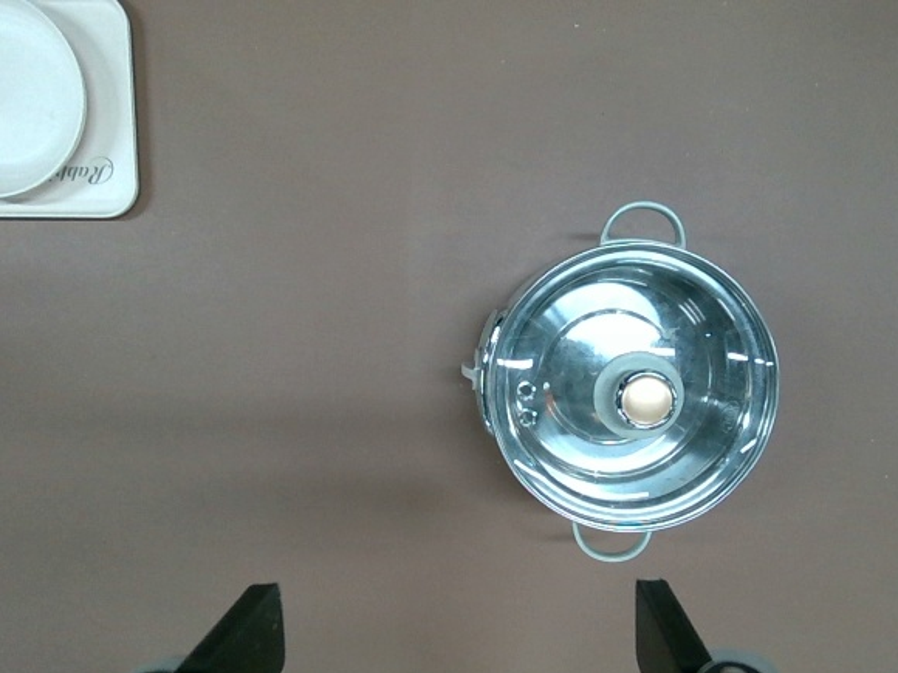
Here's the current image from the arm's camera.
[request] vertical gripper-frame offset to the steel pot near (634, 395)?
[reply] up 1.1cm
